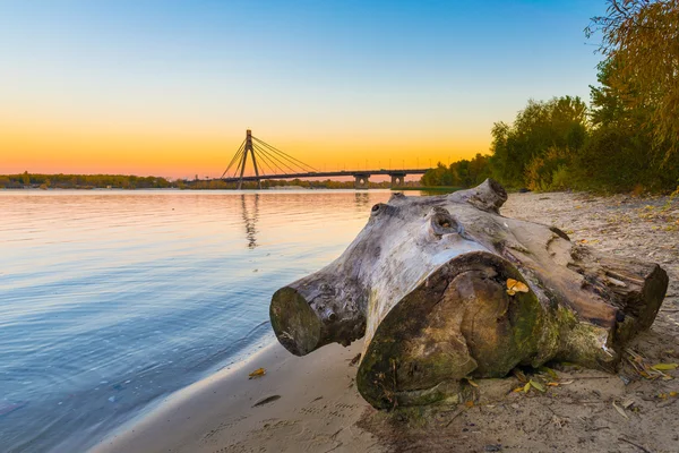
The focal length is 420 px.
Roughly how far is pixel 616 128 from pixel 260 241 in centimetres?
1555

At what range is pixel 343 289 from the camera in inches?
108

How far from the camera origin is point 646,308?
247cm

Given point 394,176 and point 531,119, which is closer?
point 531,119

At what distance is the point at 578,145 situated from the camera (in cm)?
3117

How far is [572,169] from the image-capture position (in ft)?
76.1

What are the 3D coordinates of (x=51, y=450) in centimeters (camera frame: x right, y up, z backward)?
(-176, -136, -256)

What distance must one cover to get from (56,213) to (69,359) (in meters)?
23.7

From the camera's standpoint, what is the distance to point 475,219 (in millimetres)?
2814

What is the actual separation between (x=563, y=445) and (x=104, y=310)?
5437 millimetres

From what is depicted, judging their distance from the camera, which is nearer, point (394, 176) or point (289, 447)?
point (289, 447)

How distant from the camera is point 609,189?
682 inches

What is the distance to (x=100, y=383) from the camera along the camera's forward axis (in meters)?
3.38

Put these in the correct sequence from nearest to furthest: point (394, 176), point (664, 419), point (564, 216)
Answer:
point (664, 419) < point (564, 216) < point (394, 176)

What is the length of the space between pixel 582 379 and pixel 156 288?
6098mm

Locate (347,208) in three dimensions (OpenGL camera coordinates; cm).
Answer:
(57, 117, -2806)

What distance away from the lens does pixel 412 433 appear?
1.94 metres

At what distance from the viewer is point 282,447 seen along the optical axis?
2.12 m

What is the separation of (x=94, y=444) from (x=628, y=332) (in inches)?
125

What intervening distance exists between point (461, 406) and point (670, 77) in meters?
8.61

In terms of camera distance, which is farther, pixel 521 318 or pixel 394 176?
pixel 394 176

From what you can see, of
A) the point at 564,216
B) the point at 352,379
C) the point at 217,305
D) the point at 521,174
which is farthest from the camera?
the point at 521,174

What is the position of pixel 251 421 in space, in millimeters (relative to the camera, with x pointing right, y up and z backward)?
(-523, -1164, -2504)
